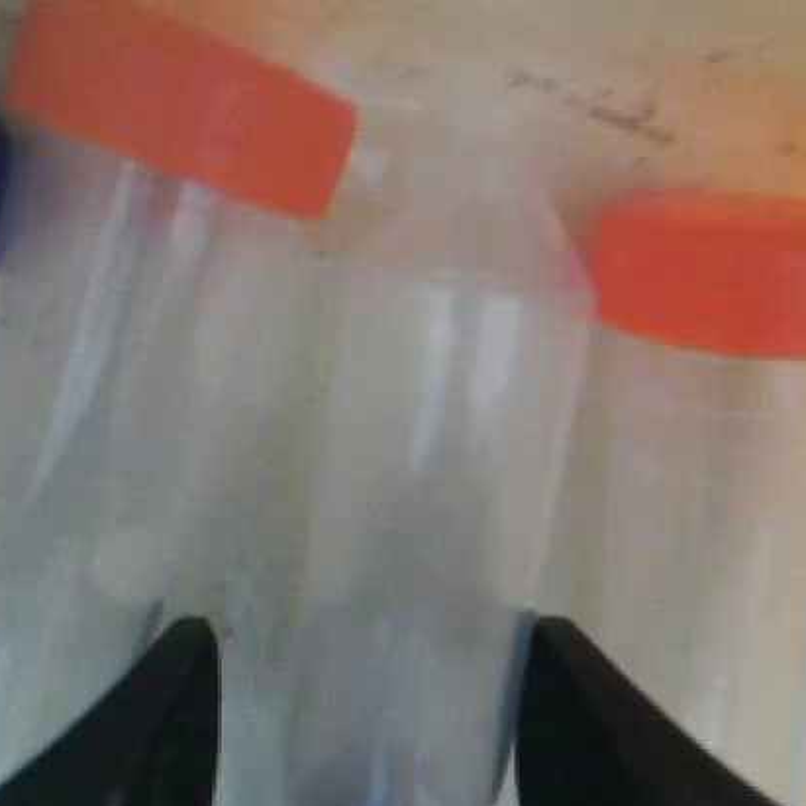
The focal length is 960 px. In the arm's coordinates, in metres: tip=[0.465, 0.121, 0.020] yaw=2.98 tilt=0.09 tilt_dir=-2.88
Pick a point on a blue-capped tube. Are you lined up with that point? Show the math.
Blue-capped tube: at (412, 591)
Where the gripper would land: (374, 689)
Offset right in the image ≈ 0.004 m
Offset up in the image ≈ 0.015 m
Image right, in the arm's axes = (cos(yaw), sin(yaw)) = (cos(2.98), sin(2.98)) = (-0.987, 0.161)
Image up, in the arm's axes = (-sin(yaw), cos(yaw)) = (-0.161, -0.987)
Move = offset right * image right + offset up * image up = 0.004 * (-0.987, 0.161) + 0.015 * (-0.161, -0.987) = (-0.006, -0.014) m
New position = tip + move = (0.465, 0.121) + (-0.006, -0.014) = (0.459, 0.107) m
Length of the move = sqrt((-0.006)^2 + (-0.014)^2) = 0.015 m
Lined up (within 0.02 m)? 0.015 < 0.02, so yes
